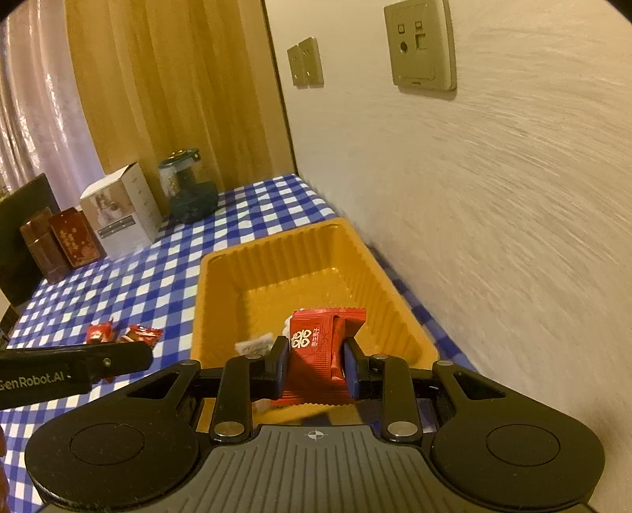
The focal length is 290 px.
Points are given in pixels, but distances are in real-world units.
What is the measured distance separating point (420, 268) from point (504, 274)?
13.6cm

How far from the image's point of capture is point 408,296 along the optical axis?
37.2cm

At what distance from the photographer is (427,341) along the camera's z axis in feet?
0.759

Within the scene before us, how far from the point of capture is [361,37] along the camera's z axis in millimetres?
254

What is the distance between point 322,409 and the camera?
20.5cm

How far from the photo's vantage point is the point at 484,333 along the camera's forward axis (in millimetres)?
247

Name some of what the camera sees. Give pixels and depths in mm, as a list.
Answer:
- bright red packet (320,347): 133 mm

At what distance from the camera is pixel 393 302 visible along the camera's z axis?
0.910ft

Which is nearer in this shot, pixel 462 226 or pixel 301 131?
pixel 462 226

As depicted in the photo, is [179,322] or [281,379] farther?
[179,322]

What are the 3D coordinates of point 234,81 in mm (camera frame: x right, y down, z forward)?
(-201, -478, 604)

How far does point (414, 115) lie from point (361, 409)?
11.29 inches

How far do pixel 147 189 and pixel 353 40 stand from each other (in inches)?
24.09

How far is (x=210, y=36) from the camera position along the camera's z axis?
0.513 m

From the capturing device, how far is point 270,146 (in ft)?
2.419

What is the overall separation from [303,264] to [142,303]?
298mm

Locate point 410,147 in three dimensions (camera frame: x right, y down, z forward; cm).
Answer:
(9.8, -12.7, 27.1)

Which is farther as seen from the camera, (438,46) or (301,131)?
(301,131)
